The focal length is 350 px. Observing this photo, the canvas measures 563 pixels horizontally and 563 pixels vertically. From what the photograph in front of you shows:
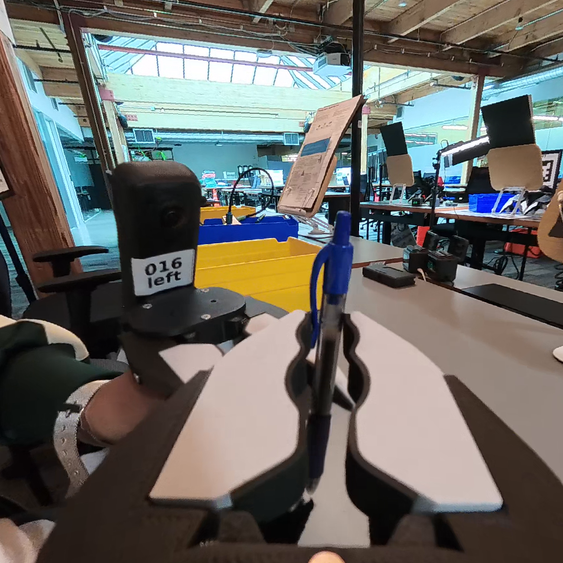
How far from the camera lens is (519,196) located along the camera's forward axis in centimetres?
202.2

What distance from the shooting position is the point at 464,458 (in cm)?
6.3

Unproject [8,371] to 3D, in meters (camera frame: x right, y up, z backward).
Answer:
(-0.220, -0.080, -0.313)

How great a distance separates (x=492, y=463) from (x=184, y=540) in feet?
0.196

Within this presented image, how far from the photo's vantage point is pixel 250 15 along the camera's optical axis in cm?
567.2

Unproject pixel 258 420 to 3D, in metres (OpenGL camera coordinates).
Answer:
(-0.005, -0.033, -0.078)

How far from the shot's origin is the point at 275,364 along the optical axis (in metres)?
0.098

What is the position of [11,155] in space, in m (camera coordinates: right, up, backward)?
(-1.058, 0.466, -1.675)

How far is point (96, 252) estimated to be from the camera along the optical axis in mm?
1510

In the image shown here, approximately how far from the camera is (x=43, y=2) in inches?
202.83

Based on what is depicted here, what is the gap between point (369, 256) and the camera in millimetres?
1015

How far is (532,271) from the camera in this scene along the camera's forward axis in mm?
3432

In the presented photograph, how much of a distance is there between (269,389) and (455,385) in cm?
4.9

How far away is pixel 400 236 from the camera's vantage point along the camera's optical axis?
3738mm
